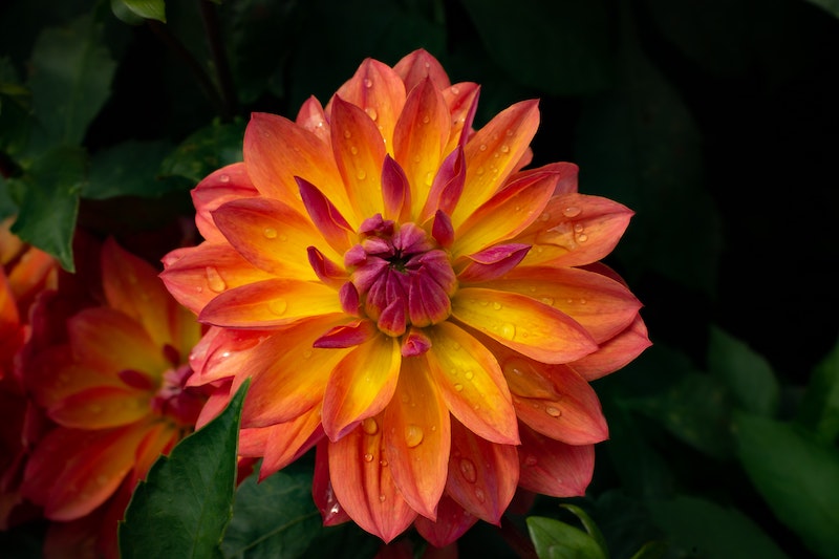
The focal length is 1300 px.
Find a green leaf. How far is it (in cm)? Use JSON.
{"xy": [187, 493], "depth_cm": 28.4}
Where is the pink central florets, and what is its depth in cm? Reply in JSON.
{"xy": [401, 276], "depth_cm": 29.4}
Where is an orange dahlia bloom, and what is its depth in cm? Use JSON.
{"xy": [409, 302], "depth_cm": 29.7}
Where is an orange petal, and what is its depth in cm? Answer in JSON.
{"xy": [575, 296], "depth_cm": 29.9}
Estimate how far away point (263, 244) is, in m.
0.296
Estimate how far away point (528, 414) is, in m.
0.293
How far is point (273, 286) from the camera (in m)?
0.298
